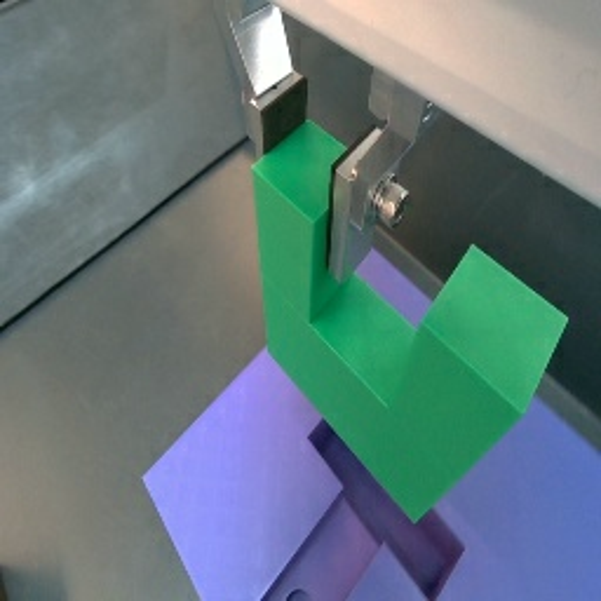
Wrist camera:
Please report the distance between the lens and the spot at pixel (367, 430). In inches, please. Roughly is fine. I'd say 7 in.
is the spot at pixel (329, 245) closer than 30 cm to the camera Yep
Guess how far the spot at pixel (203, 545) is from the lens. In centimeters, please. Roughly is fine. The depth is 23 cm.
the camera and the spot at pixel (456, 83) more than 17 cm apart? Nope
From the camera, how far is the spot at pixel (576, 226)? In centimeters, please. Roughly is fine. It's roughly 26 cm from the lens.
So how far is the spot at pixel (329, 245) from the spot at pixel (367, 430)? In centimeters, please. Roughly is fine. About 7 cm, straight-line.
